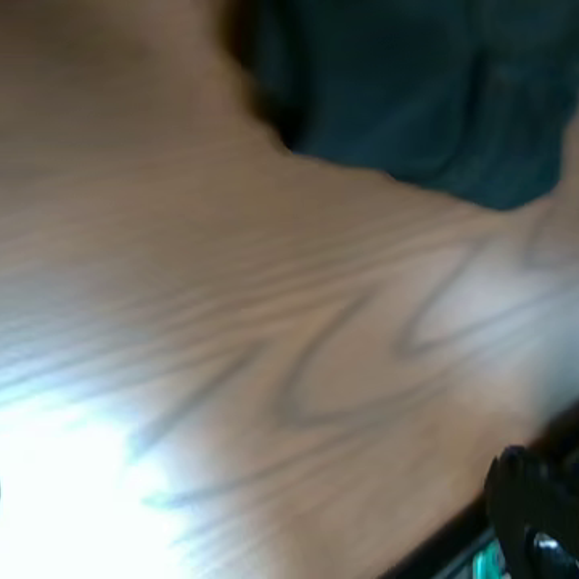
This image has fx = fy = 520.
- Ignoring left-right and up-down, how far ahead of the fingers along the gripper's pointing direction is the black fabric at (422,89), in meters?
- 0.199 m
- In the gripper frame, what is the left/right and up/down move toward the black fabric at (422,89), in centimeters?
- right: 8.6 cm, then up: 4.9 cm
